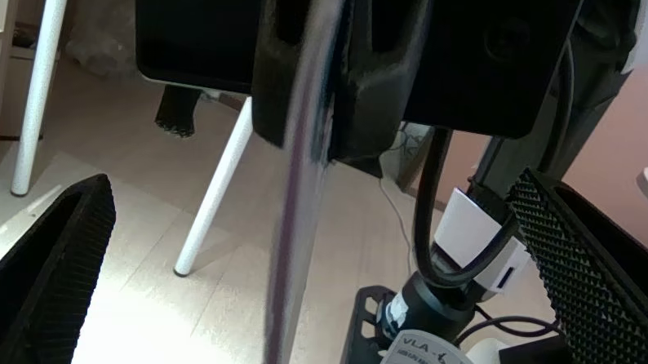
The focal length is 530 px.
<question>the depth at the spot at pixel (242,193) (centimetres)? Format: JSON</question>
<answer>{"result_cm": 182.5}</answer>
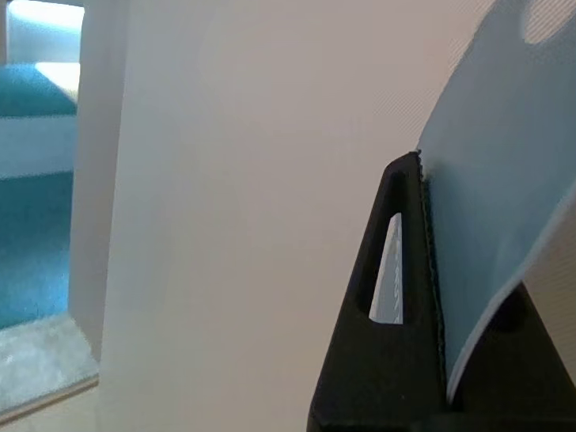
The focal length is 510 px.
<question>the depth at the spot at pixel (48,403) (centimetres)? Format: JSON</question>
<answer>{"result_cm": 114.1}</answer>
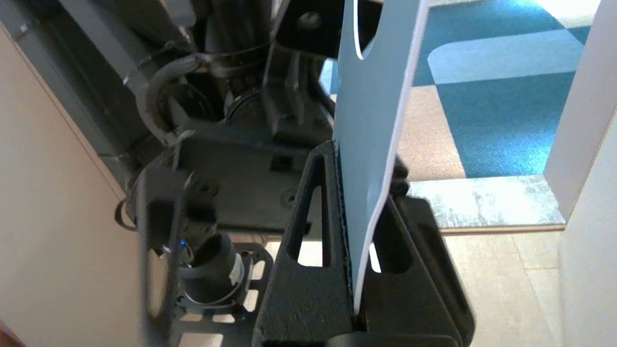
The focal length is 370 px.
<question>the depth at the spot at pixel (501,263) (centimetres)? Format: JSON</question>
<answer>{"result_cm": 108.4}</answer>
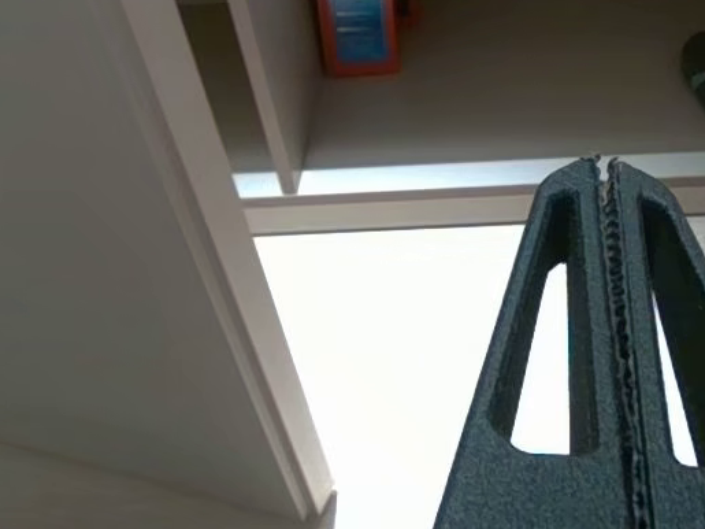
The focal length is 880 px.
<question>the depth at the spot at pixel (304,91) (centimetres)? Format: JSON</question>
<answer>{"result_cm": 122.8}</answer>
